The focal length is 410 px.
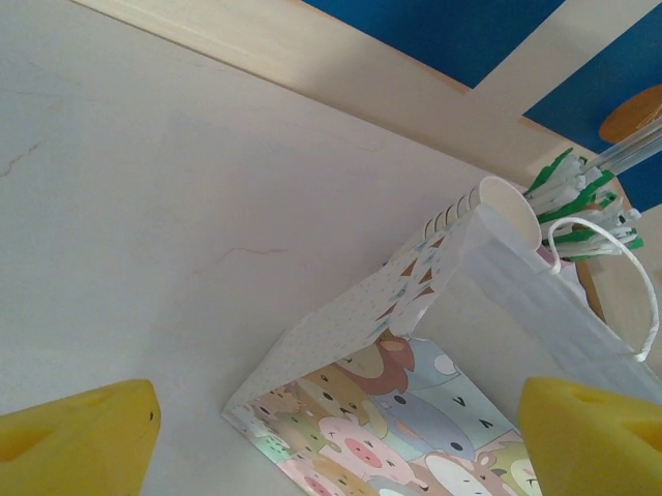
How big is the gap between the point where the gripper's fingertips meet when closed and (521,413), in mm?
43

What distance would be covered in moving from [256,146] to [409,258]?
33.3cm

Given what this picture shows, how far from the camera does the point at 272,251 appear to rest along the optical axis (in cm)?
47.0

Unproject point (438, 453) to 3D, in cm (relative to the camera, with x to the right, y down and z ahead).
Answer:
(5.4, 10.4, 20.4)

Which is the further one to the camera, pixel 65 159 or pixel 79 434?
pixel 65 159

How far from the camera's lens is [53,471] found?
62 mm

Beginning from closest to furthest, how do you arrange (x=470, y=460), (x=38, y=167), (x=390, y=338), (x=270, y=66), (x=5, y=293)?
(x=390, y=338), (x=470, y=460), (x=5, y=293), (x=38, y=167), (x=270, y=66)

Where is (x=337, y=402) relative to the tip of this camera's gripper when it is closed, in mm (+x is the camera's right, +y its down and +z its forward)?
(2, 51, 132)

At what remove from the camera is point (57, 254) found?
1.160 feet

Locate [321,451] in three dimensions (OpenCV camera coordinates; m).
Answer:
(-0.007, 0.143, 0.285)

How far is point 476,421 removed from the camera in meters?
0.174

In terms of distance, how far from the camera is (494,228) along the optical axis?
238 millimetres

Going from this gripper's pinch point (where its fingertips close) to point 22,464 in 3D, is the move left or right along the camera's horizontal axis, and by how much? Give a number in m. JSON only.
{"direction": "left", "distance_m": 0.047}

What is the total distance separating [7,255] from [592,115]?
0.875 meters

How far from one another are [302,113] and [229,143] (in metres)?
0.147

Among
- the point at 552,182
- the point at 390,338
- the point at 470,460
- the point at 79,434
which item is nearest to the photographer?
the point at 79,434

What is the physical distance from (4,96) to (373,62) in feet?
1.476

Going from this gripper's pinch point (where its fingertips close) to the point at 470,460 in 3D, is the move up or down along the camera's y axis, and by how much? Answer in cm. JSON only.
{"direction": "down", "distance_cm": 6.8}

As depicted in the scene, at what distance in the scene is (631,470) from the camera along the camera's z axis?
2.37 inches

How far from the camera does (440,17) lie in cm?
54.2

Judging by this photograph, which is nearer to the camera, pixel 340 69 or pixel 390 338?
pixel 390 338

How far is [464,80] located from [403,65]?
10.8 cm

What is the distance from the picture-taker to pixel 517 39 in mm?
581

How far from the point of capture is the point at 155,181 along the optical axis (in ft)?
1.425

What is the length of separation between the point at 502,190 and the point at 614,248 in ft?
0.476

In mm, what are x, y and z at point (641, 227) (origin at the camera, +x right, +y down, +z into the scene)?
(599, -38, 777)

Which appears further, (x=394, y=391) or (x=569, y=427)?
(x=394, y=391)
